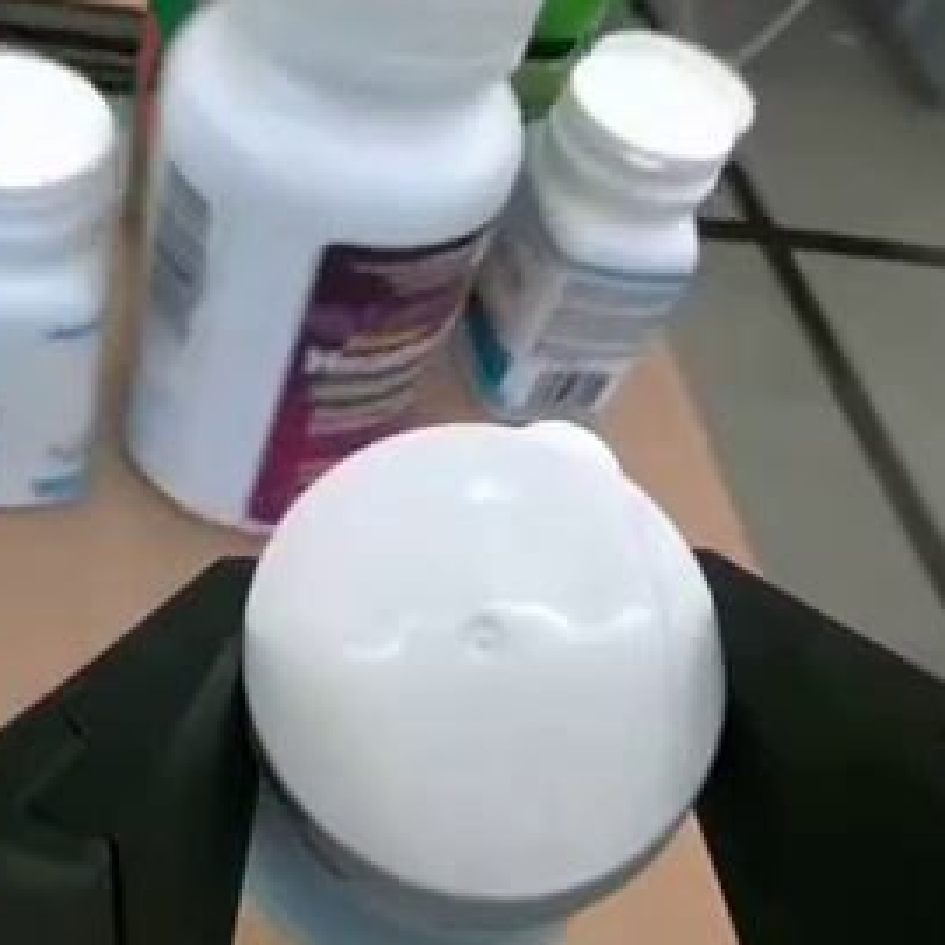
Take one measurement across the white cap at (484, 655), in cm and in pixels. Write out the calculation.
Physical size ≈ 4.1 cm
Edge pixels: (484, 425), (484, 918)
Size in the image = 918 - 425 = 493 px
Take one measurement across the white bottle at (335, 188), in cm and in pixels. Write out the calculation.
Physical size ≈ 5.7 cm
Edge pixels: (159, 159), (494, 216)
Size in the image = √((494 - 159)² + (216 - 159)²) = 340 px
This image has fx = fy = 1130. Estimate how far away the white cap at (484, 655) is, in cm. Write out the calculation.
Distance = focal length × physical size / size in the image = 1130 × 4.1 / 493 = 9.4 cm
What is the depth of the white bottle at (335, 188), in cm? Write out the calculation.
Distance = focal length × physical size / size in the image = 1130 × 5.7 / 340 = 18.9 cm
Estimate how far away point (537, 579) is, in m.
0.09
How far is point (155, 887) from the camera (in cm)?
6.7
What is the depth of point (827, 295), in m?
2.12
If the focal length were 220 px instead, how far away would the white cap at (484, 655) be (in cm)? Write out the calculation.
Distance = focal length × physical size / size in the image = 220 × 4.1 / 493 = 1.8 cm
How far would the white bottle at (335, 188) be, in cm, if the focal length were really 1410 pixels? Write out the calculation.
Distance = focal length × physical size / size in the image = 1410 × 5.7 / 340 = 23.6 cm
